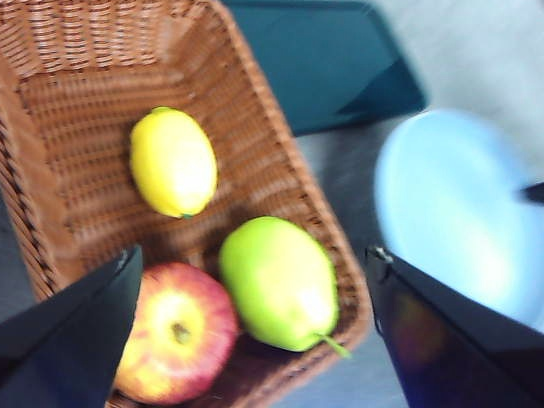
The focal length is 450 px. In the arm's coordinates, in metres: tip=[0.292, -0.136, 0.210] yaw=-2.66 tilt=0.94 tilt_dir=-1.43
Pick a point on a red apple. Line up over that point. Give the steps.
Red apple: at (178, 333)
Spot straight below the gripper: (127, 348)
Error right in the image ≈ 0.013 m
Error up in the image ≈ 0.000 m
Image right, in the arm's axes = (cos(yaw), sin(yaw)) = (cos(-2.66), sin(-2.66)) = (-0.886, -0.463)
Image up, in the arm's axes = (-sin(yaw), cos(yaw)) = (0.463, -0.886)
Move = error right × image right + error up × image up = 0.013 × (-0.886, -0.463) + 0.000 × (0.463, -0.886) = (-0.012, -0.006) m
New position = tip + move = (0.292, -0.136) + (-0.012, -0.006) = (0.280, -0.142) m
Distance to move = √((-0.012)² + (-0.006)²) = 0.013 m
Lined up already (within 0.02 m)? 0.013 < 0.02, so yes
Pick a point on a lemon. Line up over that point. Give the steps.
Lemon: at (173, 163)
Spot straight below the gripper: (127, 348)
Error right in the image ≈ 0.004 m
Error up in the image ≈ 0.104 m
Image right, in the arm's axes = (cos(yaw), sin(yaw)) = (cos(-2.66), sin(-2.66)) = (-0.886, -0.463)
Image up, in the arm's axes = (-sin(yaw), cos(yaw)) = (0.463, -0.886)
Move = error right × image right + error up × image up = 0.004 × (-0.886, -0.463) + 0.104 × (0.463, -0.886) = (0.045, -0.094) m
New position = tip + move = (0.292, -0.136) + (0.045, -0.094) = (0.337, -0.230) m
Distance to move = √(0.045² + (-0.094)²) = 0.104 m
Lined up already (within 0.02 m)? 0.104 ≥ 0.02, so no
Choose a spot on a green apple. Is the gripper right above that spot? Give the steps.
Green apple: at (280, 280)
Spot straight below the gripper: (127, 348)
Error right in the image ≈ 0.072 m
Error up in the image ≈ 0.032 m
Image right, in the arm's axes = (cos(yaw), sin(yaw)) = (cos(-2.66), sin(-2.66)) = (-0.886, -0.463)
Image up, in the arm's axes = (-sin(yaw), cos(yaw)) = (0.463, -0.886)
Move = error right × image right + error up × image up = 0.072 × (-0.886, -0.463) + 0.032 × (0.463, -0.886) = (-0.049, -0.062) m
New position = tip + move = (0.292, -0.136) + (-0.049, -0.062) = (0.243, -0.198) m
Distance to move = √((-0.049)² + (-0.062)²) = 0.079 m
Lined up (within 0.02 m)? 0.079 ≥ 0.02, so no
